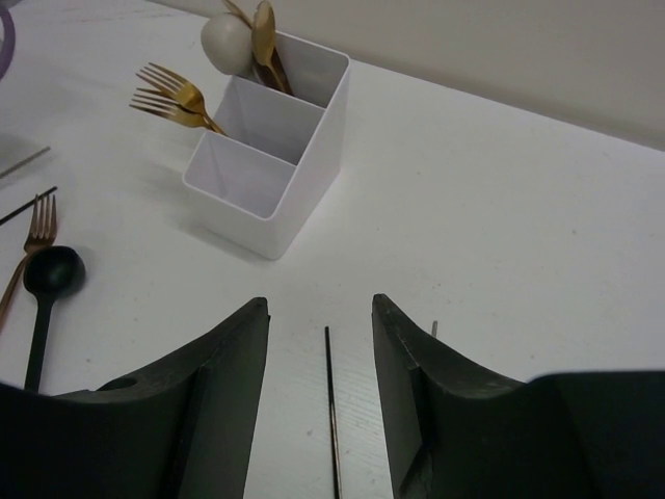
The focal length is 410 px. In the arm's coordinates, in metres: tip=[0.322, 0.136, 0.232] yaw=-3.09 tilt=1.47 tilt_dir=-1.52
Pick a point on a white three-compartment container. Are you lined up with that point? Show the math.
White three-compartment container: at (257, 181)
Where the gripper would land if lowered straight down: (320, 426)
Error right in the picture: about -0.062 m
Error up in the picture: about 0.201 m
Picture right, in the arm's axes = (cos(yaw), sin(yaw)) = (cos(-3.09), sin(-3.09)) = (-0.999, -0.052)
Picture up, in the arm's axes = (-sin(yaw), cos(yaw)) = (0.052, -0.999)
Move = error right * picture right + error up * picture up = -0.062 * (-0.999, -0.052) + 0.201 * (0.052, -0.999) = (0.072, -0.198) m
Target = tip + move = (0.322, 0.136) + (0.072, -0.198) = (0.394, -0.062) m
Distance to move = sqrt(0.072^2 + (-0.198)^2) = 0.211 m
Lined up (within 0.02 m)? 0.211 >= 0.02, so no
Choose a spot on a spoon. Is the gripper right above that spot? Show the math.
Spoon: at (54, 276)
Where the gripper would land if lowered straight down: (320, 426)
Error right in the picture: about -0.237 m
Error up in the picture: about 0.117 m
Picture right, in the arm's axes = (cos(yaw), sin(yaw)) = (cos(-3.09), sin(-3.09)) = (-0.999, -0.052)
Picture up, in the arm's axes = (-sin(yaw), cos(yaw)) = (0.052, -0.999)
Move = error right * picture right + error up * picture up = -0.237 * (-0.999, -0.052) + 0.117 * (0.052, -0.999) = (0.243, -0.105) m
Target = tip + move = (0.322, 0.136) + (0.243, -0.105) = (0.565, 0.031) m
Distance to move = sqrt(0.243^2 + (-0.105)^2) = 0.265 m
Lined up (within 0.02 m)? 0.265 >= 0.02, so no
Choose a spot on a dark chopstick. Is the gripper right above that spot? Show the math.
Dark chopstick: at (19, 210)
Where the gripper would land if lowered straight down: (320, 426)
Error right in the picture: about -0.312 m
Error up in the picture: about 0.202 m
Picture right, in the arm's axes = (cos(yaw), sin(yaw)) = (cos(-3.09), sin(-3.09)) = (-0.999, -0.052)
Picture up, in the arm's axes = (-sin(yaw), cos(yaw)) = (0.052, -0.999)
Move = error right * picture right + error up * picture up = -0.312 * (-0.999, -0.052) + 0.202 * (0.052, -0.999) = (0.322, -0.186) m
Target = tip + move = (0.322, 0.136) + (0.322, -0.186) = (0.644, -0.050) m
Distance to move = sqrt(0.322^2 + (-0.186)^2) = 0.372 m
Lined up (within 0.02 m)? 0.372 >= 0.02, so no
